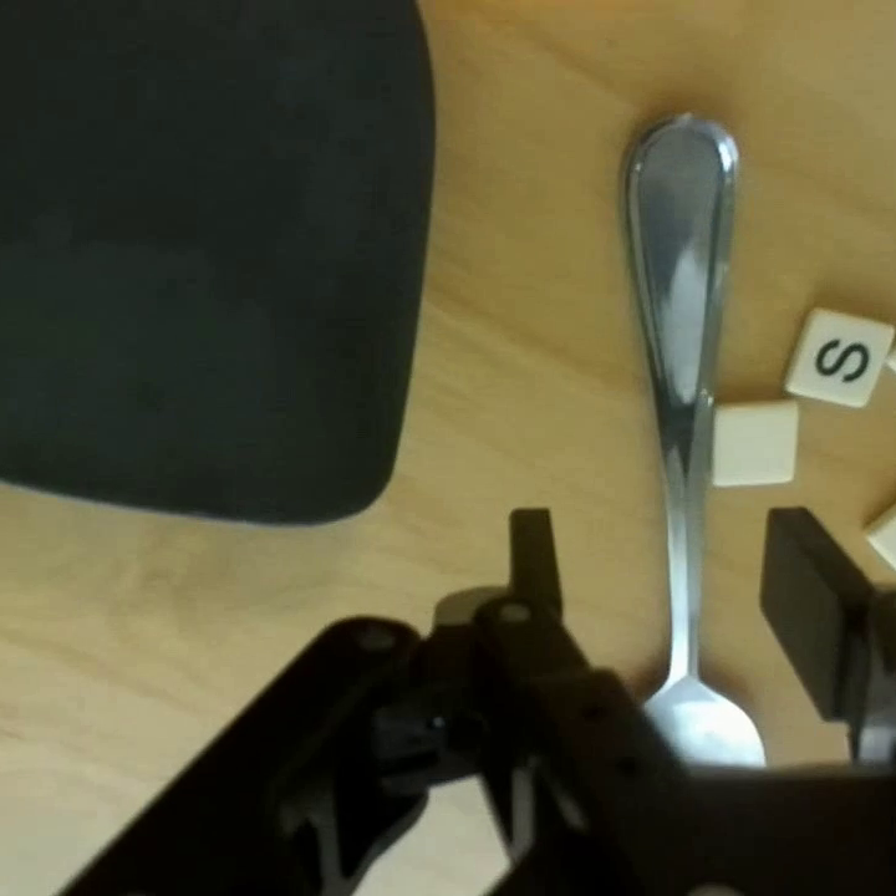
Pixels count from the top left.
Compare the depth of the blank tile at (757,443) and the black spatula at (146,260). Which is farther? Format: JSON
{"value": "blank tile"}
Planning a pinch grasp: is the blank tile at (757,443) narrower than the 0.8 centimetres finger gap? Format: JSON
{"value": false}
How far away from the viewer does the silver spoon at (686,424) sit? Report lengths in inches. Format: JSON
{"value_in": 7.9}
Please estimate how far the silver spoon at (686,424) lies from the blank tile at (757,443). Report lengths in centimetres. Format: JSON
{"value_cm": 1.6}
